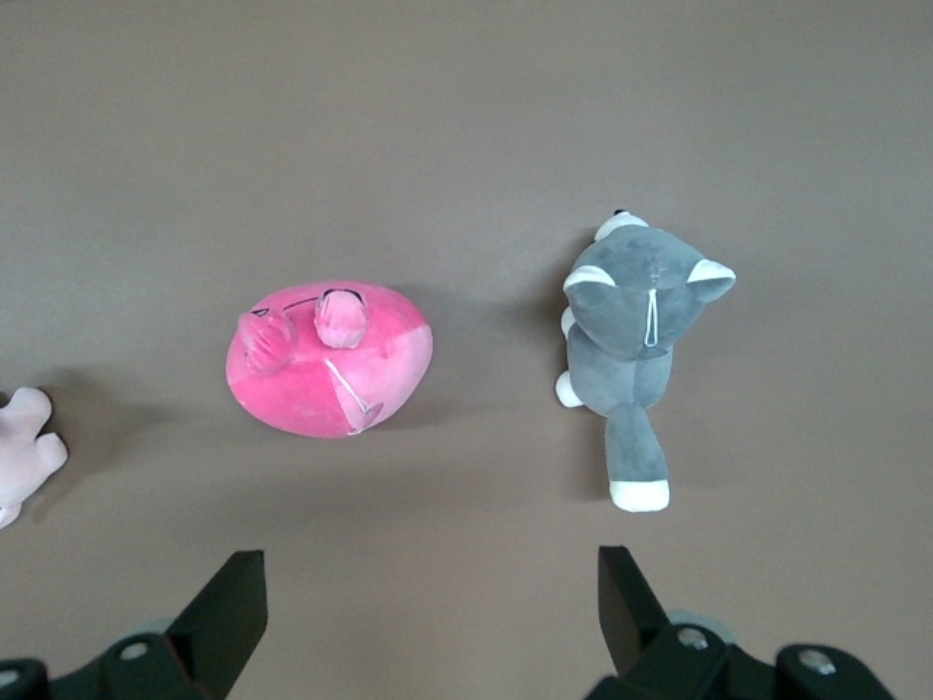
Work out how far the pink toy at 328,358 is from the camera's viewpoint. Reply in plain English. Roughly 458 millimeters from the viewpoint.
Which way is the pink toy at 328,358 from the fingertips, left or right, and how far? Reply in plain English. 101 millimeters left, more or less.
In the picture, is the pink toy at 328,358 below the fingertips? No.
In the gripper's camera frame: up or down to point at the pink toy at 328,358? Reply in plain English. Up, toward the pink toy at 328,358.
